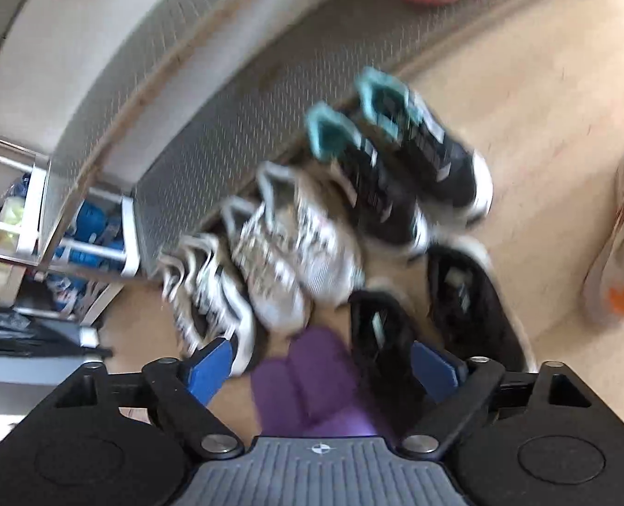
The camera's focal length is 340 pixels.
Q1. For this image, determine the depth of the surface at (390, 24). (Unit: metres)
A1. 0.502 m

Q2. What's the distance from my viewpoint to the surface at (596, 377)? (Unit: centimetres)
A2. 28.9 cm

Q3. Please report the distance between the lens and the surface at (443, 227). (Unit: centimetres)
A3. 42.3 cm

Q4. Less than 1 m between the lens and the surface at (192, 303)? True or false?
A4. True

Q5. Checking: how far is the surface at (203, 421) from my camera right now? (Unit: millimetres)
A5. 63 mm

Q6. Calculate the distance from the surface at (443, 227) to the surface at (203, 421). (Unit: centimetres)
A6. 41.4 cm

